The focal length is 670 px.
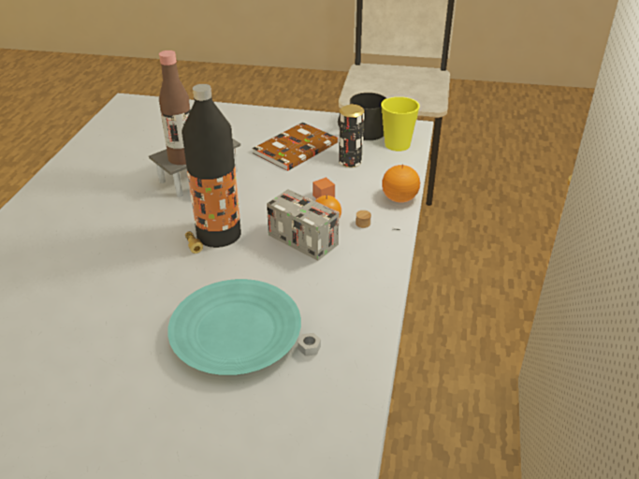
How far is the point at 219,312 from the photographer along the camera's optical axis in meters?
1.13

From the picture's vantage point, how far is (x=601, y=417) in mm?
1180

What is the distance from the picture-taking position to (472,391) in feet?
6.98

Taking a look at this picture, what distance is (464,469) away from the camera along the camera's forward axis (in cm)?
191.1

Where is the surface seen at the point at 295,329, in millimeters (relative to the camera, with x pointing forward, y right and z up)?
(1080, -39, -146)

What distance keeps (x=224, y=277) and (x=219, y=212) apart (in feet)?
0.39

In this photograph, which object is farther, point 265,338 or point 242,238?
point 242,238

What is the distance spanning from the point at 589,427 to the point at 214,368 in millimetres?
710

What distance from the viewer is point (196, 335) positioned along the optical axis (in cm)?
108.8

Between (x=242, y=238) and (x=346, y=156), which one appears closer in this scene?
(x=242, y=238)

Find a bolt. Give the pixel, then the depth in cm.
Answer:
[194, 242], 124.7 cm

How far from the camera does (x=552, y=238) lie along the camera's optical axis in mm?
2742

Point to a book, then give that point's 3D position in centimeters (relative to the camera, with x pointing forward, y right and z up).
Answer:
(295, 146), at (154.6, -5.7, 21.6)

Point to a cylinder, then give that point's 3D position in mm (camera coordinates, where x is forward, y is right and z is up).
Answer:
[363,219], at (1308, 86, 39)

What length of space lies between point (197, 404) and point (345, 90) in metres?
2.02

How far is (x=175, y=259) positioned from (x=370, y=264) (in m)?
0.36

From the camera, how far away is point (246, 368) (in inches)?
40.10

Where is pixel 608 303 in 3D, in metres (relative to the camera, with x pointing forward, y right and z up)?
(1.219, 0.521, -0.115)

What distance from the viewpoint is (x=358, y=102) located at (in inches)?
63.74

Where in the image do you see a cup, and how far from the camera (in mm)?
[399,123], 1496 mm
